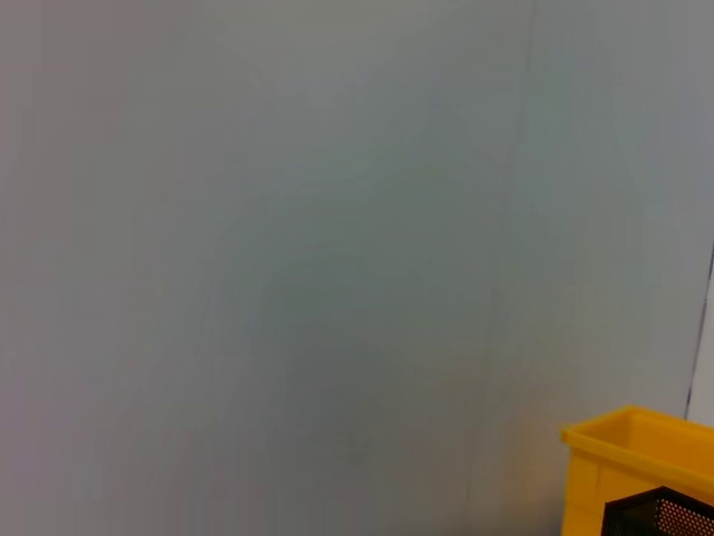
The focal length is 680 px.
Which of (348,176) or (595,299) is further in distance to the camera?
(595,299)

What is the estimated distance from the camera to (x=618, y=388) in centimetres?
71.5

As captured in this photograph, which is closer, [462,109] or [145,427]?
[145,427]

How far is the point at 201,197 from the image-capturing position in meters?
0.395

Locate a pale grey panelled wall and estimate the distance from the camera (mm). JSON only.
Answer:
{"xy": [279, 222], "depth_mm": 428}

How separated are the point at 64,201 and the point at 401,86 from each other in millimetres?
234

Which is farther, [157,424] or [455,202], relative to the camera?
[455,202]

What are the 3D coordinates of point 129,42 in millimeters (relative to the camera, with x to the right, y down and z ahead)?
(-114, -119, 358)

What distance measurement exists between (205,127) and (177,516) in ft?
0.775

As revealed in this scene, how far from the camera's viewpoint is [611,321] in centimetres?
68.5

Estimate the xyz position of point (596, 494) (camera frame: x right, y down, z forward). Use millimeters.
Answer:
(192, 174, 534)

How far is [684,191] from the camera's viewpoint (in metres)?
0.738

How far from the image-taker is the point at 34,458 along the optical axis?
36.4 centimetres

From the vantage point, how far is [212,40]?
383 millimetres

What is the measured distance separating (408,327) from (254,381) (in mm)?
131

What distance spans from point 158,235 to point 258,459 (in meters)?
0.165

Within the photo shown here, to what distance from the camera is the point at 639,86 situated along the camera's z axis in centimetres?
64.7

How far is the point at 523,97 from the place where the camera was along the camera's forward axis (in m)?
0.544
